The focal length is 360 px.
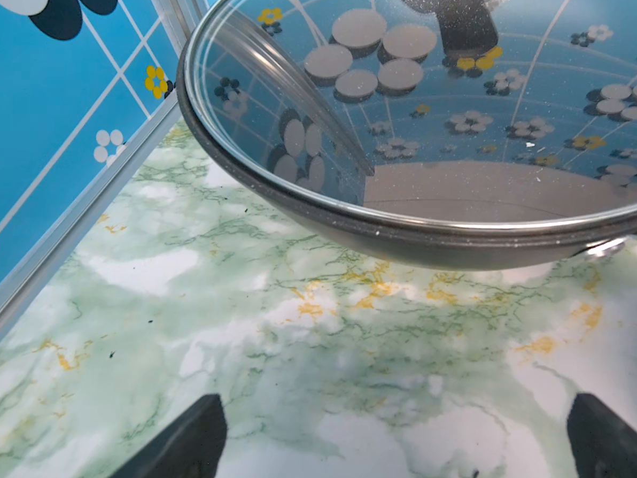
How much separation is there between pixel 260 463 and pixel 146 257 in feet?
0.463

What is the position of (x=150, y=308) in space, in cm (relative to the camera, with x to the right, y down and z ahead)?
(-9.1, 3.5, 22.8)

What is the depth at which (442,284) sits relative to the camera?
0.644ft

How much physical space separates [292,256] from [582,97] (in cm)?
17.9

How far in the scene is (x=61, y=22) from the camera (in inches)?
12.77

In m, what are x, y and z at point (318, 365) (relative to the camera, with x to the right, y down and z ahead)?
(0.002, 0.058, 0.187)

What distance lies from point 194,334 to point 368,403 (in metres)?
0.100

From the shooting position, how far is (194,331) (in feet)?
0.699

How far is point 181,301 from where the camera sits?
0.743 feet

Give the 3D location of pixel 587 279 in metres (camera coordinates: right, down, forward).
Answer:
(0.150, 0.022, 0.178)

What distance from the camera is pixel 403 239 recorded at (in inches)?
4.46

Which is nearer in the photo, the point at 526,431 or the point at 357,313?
the point at 526,431

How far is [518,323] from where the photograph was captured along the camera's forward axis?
0.175 meters

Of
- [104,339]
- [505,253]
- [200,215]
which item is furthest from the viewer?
[200,215]

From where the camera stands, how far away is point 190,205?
0.895 feet

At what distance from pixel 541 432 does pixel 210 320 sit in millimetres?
172

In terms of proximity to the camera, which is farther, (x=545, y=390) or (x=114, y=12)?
(x=114, y=12)

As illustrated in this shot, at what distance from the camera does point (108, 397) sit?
20.3cm

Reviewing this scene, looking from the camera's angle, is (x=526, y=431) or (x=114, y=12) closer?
(x=526, y=431)

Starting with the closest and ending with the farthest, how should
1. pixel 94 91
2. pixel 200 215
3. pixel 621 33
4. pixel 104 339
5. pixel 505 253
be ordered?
pixel 505 253
pixel 621 33
pixel 104 339
pixel 200 215
pixel 94 91

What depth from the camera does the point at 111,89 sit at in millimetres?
373

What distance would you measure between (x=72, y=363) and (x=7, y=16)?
239 mm

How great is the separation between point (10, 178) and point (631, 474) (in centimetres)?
38.1
